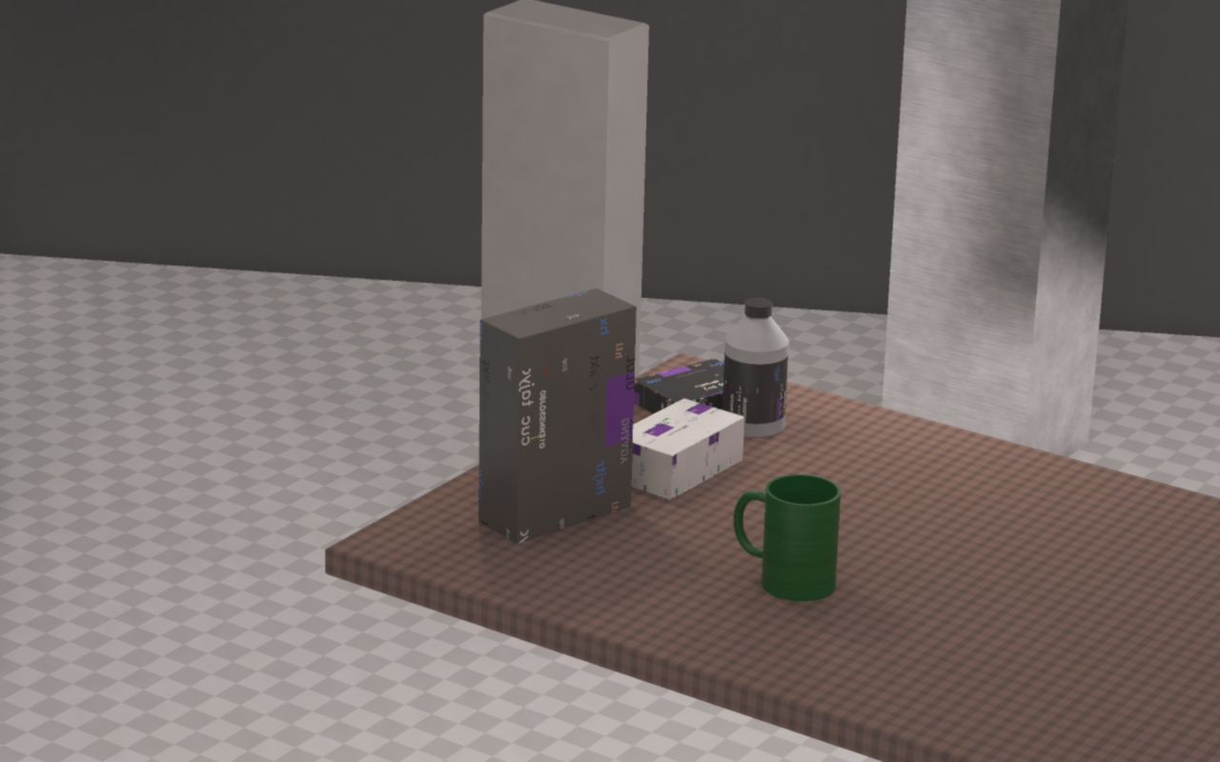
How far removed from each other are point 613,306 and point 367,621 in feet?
6.119

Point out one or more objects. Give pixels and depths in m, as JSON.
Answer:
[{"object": "mug", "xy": [796, 535], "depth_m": 2.978}, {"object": "bottle", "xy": [756, 370], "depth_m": 3.344}]

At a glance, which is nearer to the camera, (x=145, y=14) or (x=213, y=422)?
(x=213, y=422)

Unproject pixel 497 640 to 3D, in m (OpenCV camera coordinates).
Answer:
(-0.177, 0.407, 4.825)

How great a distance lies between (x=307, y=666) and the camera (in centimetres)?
473.2

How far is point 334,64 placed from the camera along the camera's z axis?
6.120 metres

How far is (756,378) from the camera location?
3.347 meters

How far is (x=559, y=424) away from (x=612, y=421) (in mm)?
71

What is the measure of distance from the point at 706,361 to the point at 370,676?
138.2 cm

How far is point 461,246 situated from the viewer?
6231mm

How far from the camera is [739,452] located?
330.4cm

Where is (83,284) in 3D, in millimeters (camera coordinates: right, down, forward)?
(-1064, -196, 6221)

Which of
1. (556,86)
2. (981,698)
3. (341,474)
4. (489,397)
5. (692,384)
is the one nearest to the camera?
(981,698)

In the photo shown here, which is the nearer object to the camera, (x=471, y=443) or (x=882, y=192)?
(x=471, y=443)

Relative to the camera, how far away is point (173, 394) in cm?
570.5

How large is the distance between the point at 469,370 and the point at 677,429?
2613 mm

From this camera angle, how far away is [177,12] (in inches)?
241.01

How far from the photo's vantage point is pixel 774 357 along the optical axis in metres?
3.343
